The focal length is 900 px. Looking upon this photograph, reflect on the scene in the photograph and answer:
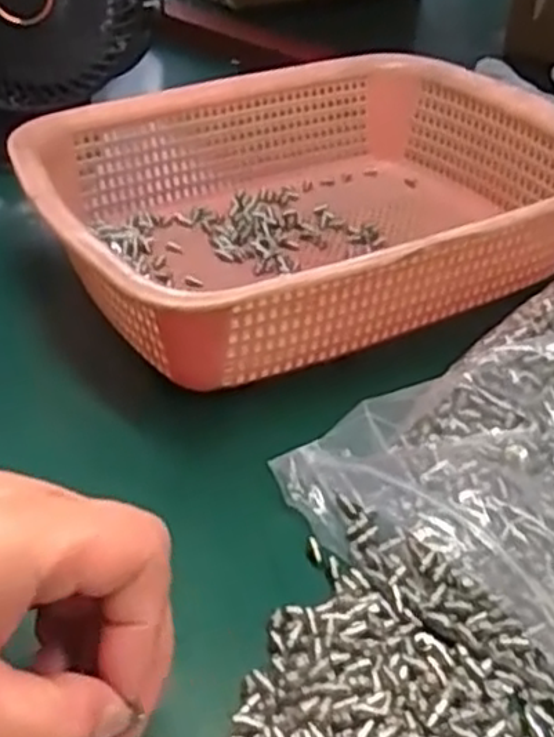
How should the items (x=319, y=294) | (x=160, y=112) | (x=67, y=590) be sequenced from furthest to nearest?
(x=160, y=112), (x=319, y=294), (x=67, y=590)

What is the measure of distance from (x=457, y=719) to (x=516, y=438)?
0.418 feet

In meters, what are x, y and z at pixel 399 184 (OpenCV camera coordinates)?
(0.081, -0.124, 0.596)

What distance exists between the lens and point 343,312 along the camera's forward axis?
41.7 centimetres

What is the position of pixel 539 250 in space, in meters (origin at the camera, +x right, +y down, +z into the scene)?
(0.135, -0.062, 0.469)

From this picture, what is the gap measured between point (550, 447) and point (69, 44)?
1.367 ft

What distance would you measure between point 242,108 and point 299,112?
0.045m

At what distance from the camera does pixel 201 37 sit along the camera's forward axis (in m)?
0.825

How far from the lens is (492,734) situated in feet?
0.937

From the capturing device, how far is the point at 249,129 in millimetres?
566

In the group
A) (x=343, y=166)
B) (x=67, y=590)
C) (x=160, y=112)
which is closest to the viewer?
(x=67, y=590)

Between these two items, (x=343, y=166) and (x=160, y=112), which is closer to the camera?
(x=160, y=112)

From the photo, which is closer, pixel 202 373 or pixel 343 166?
pixel 202 373

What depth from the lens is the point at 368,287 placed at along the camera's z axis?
41.4 centimetres

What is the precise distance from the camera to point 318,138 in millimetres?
599

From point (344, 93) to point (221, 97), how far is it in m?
0.090

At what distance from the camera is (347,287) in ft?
1.331

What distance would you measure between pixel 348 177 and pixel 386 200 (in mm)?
31

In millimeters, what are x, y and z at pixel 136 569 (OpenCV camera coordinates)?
(-37, 52, 238)

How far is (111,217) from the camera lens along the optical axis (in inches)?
21.20

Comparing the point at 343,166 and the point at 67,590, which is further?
the point at 343,166

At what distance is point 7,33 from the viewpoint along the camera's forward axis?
1.866ft

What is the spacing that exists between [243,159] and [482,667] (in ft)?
1.198
